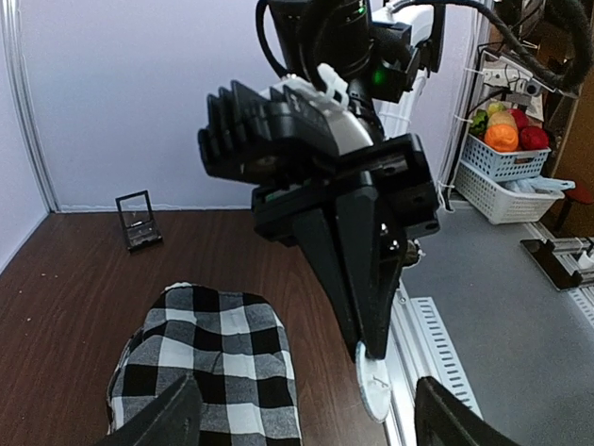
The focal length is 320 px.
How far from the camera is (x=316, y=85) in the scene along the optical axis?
0.109m

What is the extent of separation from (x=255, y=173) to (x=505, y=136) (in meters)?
0.682

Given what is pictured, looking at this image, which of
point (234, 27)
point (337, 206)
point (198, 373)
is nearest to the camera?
point (337, 206)

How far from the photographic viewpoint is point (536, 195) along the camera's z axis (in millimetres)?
593

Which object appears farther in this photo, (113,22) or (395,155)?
(113,22)

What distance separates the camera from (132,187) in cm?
69.2

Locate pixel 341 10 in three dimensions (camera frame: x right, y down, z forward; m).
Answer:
(0.023, -0.111, 0.140)

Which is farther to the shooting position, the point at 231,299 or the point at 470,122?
the point at 470,122

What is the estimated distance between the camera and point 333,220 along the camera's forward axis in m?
0.154

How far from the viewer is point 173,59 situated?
54.4cm

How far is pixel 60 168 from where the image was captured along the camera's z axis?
0.644 m

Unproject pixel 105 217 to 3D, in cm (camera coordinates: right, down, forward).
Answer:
(-43.4, -1.5, 63.1)

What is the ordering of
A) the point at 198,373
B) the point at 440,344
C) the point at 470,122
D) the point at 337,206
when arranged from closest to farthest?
the point at 337,206, the point at 198,373, the point at 440,344, the point at 470,122

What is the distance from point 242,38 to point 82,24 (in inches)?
13.93

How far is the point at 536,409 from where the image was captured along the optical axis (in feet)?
0.958

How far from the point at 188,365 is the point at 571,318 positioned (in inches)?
25.26

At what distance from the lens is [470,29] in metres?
0.522

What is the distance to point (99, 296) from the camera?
443 mm

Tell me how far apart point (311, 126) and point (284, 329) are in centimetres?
35.1

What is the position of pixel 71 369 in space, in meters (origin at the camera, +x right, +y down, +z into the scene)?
(-0.312, 0.198, 0.329)

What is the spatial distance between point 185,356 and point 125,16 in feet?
2.040

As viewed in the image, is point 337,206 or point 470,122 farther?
point 470,122

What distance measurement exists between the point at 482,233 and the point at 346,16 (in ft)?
2.101
